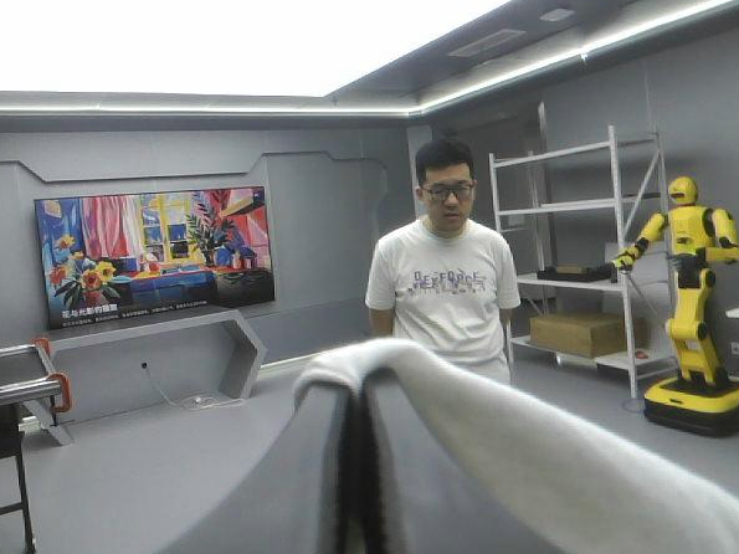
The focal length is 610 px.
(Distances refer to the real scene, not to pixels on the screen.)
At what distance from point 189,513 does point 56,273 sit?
196.6 centimetres

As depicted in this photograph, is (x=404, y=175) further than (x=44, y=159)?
Yes

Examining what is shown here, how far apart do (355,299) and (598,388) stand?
1982 mm

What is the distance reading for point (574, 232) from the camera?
14.981ft

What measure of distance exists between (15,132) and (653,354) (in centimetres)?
436.9

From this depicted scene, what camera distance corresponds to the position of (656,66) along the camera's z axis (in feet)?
13.052

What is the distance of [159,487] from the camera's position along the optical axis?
10.802 ft

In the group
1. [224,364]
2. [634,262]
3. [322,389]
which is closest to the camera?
[322,389]

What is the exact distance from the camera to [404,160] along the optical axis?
5.317 metres

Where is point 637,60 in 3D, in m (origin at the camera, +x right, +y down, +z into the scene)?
(1.767, -1.435, 4.075)

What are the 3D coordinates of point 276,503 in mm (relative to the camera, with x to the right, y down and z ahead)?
(-11, 27, 73)

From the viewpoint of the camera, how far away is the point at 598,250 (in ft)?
14.488

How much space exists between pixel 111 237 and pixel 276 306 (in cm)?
132.1

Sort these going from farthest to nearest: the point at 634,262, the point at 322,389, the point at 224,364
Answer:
the point at 224,364
the point at 634,262
the point at 322,389

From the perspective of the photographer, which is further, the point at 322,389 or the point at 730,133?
the point at 730,133

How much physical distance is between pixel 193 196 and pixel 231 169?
368mm

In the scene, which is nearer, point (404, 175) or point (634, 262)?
point (634, 262)

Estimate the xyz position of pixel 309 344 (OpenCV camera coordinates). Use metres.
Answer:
(-0.483, 0.547, 4.980)

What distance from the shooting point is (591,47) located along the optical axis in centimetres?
399.3

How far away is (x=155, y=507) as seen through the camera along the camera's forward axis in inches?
120.96

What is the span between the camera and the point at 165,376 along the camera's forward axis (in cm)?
451.7

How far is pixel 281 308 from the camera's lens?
4844mm

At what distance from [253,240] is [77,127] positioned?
1425 millimetres
